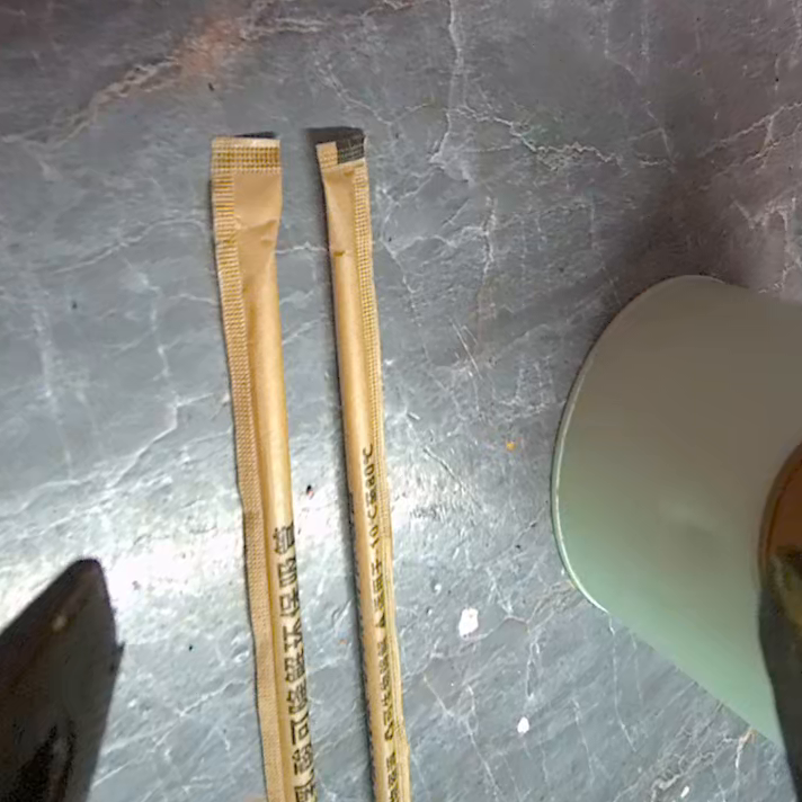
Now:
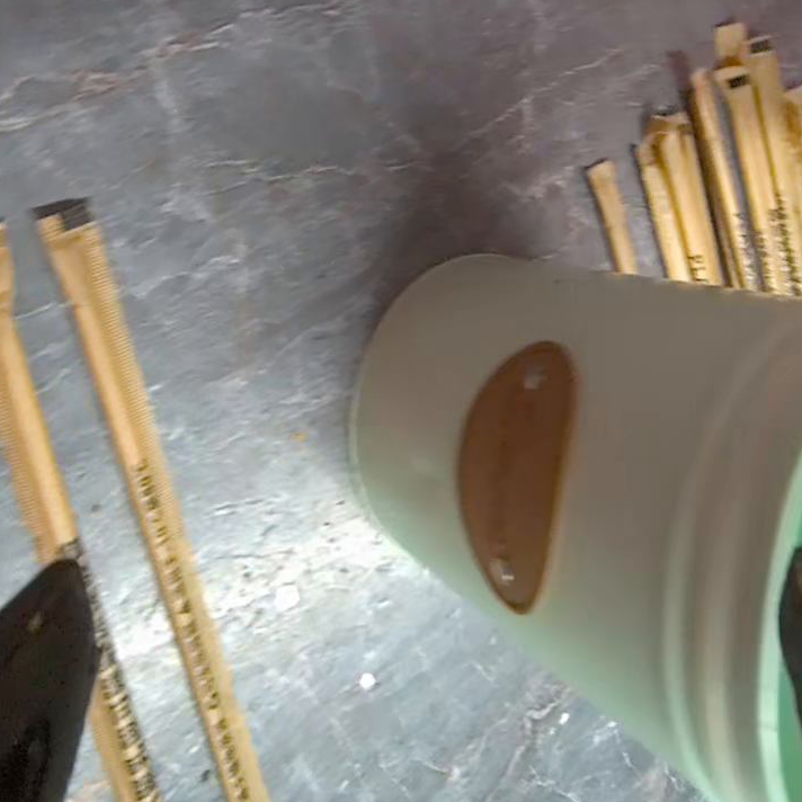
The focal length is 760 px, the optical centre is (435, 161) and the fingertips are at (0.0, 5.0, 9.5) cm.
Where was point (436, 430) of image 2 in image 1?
[714, 477]
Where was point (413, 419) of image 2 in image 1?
[668, 455]
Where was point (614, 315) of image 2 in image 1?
out of view
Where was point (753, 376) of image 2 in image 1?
out of view
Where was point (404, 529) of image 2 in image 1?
[627, 575]
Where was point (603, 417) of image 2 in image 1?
out of view
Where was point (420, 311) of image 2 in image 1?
[656, 330]
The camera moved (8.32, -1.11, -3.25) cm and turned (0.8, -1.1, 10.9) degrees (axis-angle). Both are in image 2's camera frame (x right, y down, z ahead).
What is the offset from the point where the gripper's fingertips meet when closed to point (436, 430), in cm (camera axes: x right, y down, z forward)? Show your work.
Match in image 1: (714, 477)
Lens distortion: small
Without the rotation = (714, 477) rotated by (-0.8, 1.1, -10.9) degrees = (789, 431)
Disparity in x = 789 - 436 = 353 px
Pixels from centre = 789 - 435 = 354 px
Depth = (focal length * move right - pixels from centre * move ahead) / disparity = (760 * 8.32 - 354 * (-3.25)) / 353 = (6323.2 - (-1150.5)) / 353 = 7473.7 / 353 = 21.2 cm
Right of the camera: about 0.0 cm
Down from the camera: about 7.0 cm
From the fingertips = (right, down, depth) - fingertips = (0.0, 7.0, 21.2) - (0.0, 5.0, 9.5) = (0.0, 2.0, 11.7) cm
Between the fingers? no
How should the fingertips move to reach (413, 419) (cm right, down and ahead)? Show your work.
Match in image 1: (668, 455)
Lens distortion: small
Without the rotation = (668, 455) rotated by (-0.8, 1.1, -10.9) degrees = (738, 418)
Disparity in x = 738 - 413 = 325 px
Pixels from centre = 738 - 435 = 303 px
Depth = (focal length * move right - pixels from centre * move ahead) / disparity = (760 * 8.32 - 303 * (-3.25)) / 325 = (6323.2 - (-984.75)) / 325 = 7307.95 / 325 = 22.5 cm
Right of the camera: about -0.6 cm
Down from the camera: about 7.1 cm
From the fingertips = (right, down, depth) - fingertips = (-0.6, 7.1, 22.5) - (0.0, 5.0, 9.5) = (-0.6, 2.1, 13.0) cm
Between the fingers? no
